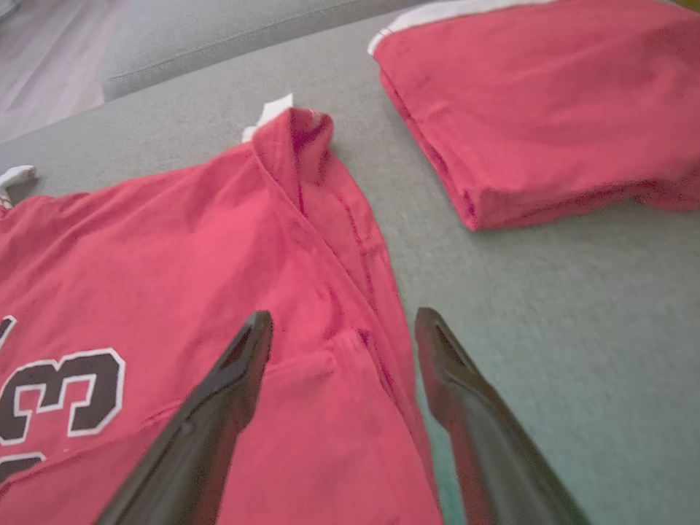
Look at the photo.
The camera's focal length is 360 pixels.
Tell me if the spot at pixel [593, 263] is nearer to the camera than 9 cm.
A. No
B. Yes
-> A. No
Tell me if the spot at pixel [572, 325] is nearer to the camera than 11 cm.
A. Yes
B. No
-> B. No
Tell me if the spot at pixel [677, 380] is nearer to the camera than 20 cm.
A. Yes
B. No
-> A. Yes
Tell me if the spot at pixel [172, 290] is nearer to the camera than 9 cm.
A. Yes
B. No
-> B. No
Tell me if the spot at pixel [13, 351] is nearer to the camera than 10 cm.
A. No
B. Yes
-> A. No
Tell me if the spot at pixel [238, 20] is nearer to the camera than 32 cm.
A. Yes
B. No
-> B. No
